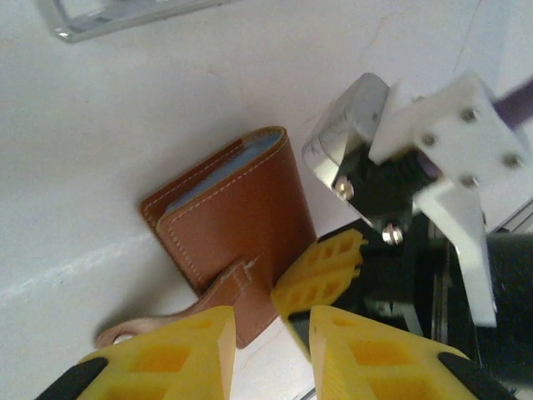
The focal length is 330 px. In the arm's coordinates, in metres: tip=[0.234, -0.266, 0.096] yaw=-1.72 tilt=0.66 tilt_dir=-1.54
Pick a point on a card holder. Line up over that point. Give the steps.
Card holder: pixel (231, 224)
Spot straight below the gripper: (185, 245)
Error right in the picture ≈ 0.022 m
Error up in the picture ≈ 0.004 m
Picture right, in the arm's axes = (cos(yaw), sin(yaw)) = (cos(-1.72), sin(-1.72)) = (-0.149, -0.989)
Picture up, in the arm's axes = (-sin(yaw), cos(yaw)) = (0.989, -0.149)
Move = error right * picture right + error up * picture up = 0.022 * (-0.149, -0.989) + 0.004 * (0.989, -0.149) = (0.001, -0.022) m
Target = tip + move = (0.234, -0.266) + (0.001, -0.022) = (0.235, -0.288) m
Length of the move = sqrt(0.001^2 + (-0.022)^2) = 0.022 m
Lined up before moving (within 0.02 m)? 0.022 >= 0.02, so no
